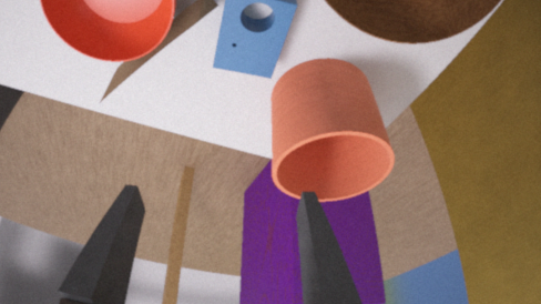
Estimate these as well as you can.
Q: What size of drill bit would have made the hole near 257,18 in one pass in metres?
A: Approx. 0.027 m.
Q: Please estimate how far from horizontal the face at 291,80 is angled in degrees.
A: Approx. 90 degrees.
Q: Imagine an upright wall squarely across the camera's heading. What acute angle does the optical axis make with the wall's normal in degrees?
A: Approx. 37 degrees.
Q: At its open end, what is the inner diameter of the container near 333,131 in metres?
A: Approx. 0.103 m.
